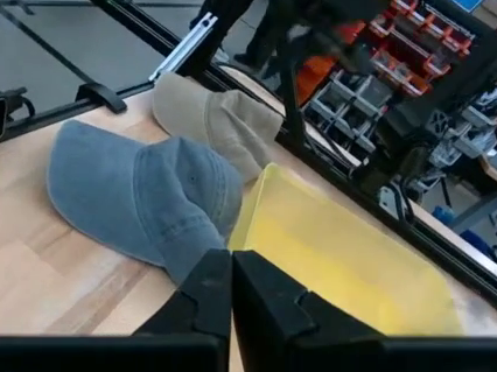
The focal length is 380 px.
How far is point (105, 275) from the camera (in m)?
0.301
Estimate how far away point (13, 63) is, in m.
1.671
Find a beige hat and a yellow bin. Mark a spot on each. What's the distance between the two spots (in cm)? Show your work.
Beige hat: at (221, 119), depth: about 48.5 cm
Yellow bin: at (348, 261), depth: about 44.8 cm
Difference across the image: about 22.9 cm
Depth difference = 48.5 - 44.8 = 3.7 cm
Total distance = sqrt(difference across the image^2 + depth difference^2) = sqrt(22.9^2 + 3.7^2) = 23.2 cm
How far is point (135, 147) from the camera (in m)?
0.364
